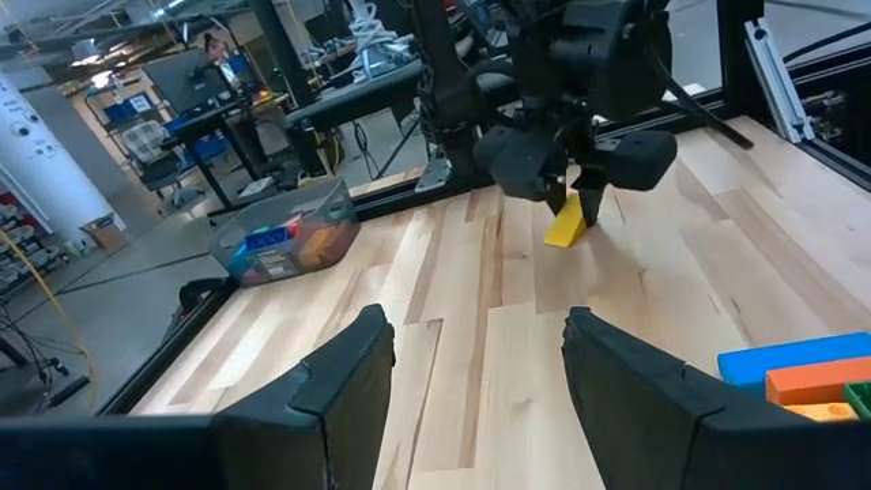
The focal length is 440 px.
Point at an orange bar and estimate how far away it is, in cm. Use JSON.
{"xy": [799, 385], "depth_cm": 22.1}
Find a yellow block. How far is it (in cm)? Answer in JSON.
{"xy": [564, 233], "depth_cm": 44.9}
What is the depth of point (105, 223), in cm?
460.7
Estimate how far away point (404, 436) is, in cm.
31.6
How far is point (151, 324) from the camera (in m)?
2.87
